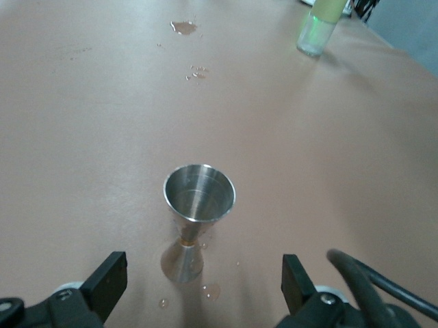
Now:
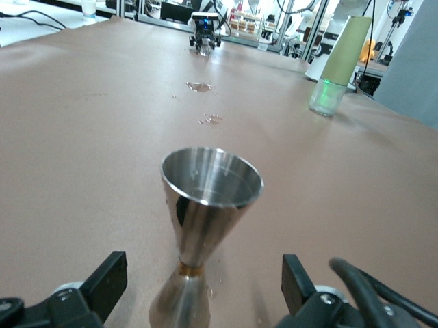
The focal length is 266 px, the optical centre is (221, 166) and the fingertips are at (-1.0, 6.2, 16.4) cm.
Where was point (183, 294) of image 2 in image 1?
[184, 255]
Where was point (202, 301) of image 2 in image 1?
[198, 257]
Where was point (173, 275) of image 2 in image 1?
[175, 243]
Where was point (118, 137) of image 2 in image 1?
[111, 104]
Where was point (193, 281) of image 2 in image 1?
[190, 248]
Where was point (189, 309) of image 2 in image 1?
[189, 262]
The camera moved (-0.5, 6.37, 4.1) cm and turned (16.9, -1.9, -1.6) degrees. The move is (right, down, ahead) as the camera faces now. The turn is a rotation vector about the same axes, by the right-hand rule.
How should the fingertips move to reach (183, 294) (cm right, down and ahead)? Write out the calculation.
In image 1: (184, 255)
Lens distortion: small
With the camera's turn undone = (184, 255) rotated by (-16.9, 1.9, 1.6) degrees = (184, 353)
Disparity in y = 353 − 294 = 59 px
Pixels from centre = 353 − 166 = 187 px
Depth = (focal length × move down − pixels from centre × move ahead) / disparity = (266 × 6.37 − 187 × 4.1) / 59 = (1694.42 − 766.7) / 59 = 927.72 / 59 = 15.7 cm
Right of the camera = (x − centre x) × depth / focal length = (183 − 221) × 15.7 / 266 = -2.2 cm
Down from the camera = (y − centre y) × depth / focal length = (294 − 166) × 15.7 / 266 = 7.6 cm
From the fingertips = (right, down, depth) − fingertips = (-2.2, 7.6, 15.7) − (-1.0, 6.2, 16.4) = (-1.2, 1.4, -0.7) cm
Between the fingers? maybe
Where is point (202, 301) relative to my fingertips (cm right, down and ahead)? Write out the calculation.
In image 1: (198, 257)
Lens distortion: small
With the camera's turn undone = (198, 257) rotated by (-16.9, 1.9, 1.6) degrees = (200, 357)
Disparity in y = 357 − 301 = 56 px
Pixels from centre = 357 − 166 = 191 px
Depth = (focal length × move down − pixels from centre × move ahead) / disparity = (266 × 6.37 − 191 × 4.1) / 56 = (1694.42 − 783.1) / 56 = 911.32 / 56 = 16.3 cm
Right of the camera = (x − centre x) × depth / focal length = (202 − 221) × 16.3 / 266 = -1.2 cm
Down from the camera = (y − centre y) × depth / focal length = (301 − 166) × 16.3 / 266 = 8.3 cm
From the fingertips = (right, down, depth) − fingertips = (-1.2, 8.3, 16.3) − (-1.0, 6.2, 16.4) = (-0.2, 2.1, -0.1) cm
Between the fingers? no
